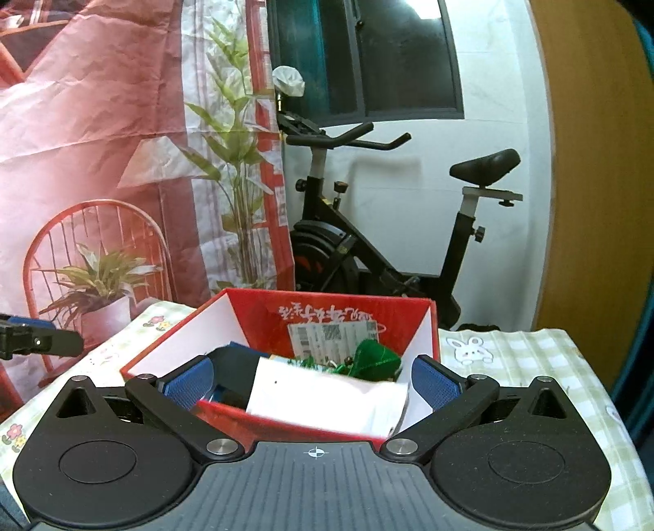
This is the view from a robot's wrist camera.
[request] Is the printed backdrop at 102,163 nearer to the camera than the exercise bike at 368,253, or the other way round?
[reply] the printed backdrop
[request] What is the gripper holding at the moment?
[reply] Nothing; its jaws are open.
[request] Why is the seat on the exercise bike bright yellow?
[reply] It isn't; the seat is black.
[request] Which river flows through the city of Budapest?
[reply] The Danube flows through Budapest.
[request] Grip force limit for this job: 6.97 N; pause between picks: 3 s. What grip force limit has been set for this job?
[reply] The grip force limit is 6.97 N.
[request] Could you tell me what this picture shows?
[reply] A black gripper faces an open red and white box of assorted items on a checked tablecloth, with a printed backdrop and an exercise bike behind it.
